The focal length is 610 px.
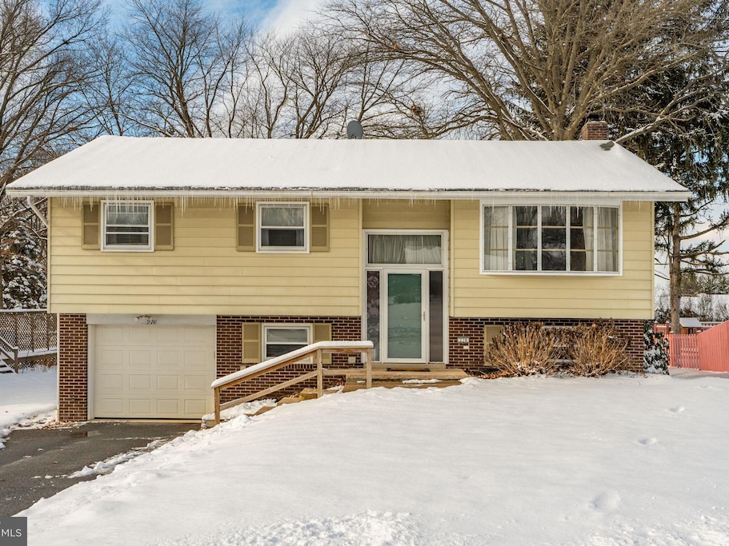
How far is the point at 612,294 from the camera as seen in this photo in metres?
12.2

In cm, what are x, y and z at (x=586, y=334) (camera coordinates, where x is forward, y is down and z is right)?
(1197, 119, 427)

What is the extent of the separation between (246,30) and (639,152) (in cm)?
1868

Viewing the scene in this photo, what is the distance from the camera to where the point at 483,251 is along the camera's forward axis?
12091mm

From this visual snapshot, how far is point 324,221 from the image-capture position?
12.3 metres

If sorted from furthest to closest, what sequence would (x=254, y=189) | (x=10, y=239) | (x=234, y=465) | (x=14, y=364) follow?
1. (x=10, y=239)
2. (x=14, y=364)
3. (x=254, y=189)
4. (x=234, y=465)

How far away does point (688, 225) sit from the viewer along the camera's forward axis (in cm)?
2576

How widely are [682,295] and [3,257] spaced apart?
36.8 m

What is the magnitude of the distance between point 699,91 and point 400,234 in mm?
13510

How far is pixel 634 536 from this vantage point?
4808 millimetres

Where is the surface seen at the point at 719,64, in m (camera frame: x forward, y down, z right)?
(20.14, -6.74, 11.46)

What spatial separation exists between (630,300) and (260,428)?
25.5 ft

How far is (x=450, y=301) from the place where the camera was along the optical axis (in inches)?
486

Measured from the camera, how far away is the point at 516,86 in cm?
2272

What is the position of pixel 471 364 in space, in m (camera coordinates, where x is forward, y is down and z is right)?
(12.39, 1.85, 2.15)

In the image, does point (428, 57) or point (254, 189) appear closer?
point (254, 189)

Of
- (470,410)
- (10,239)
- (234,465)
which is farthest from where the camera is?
(10,239)

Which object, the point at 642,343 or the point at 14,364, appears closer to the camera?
the point at 642,343

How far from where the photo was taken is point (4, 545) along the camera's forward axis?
5.13m

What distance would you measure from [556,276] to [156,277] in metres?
7.96

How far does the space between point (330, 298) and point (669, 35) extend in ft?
48.6

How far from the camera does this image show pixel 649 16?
1723 cm

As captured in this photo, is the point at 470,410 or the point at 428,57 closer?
the point at 470,410
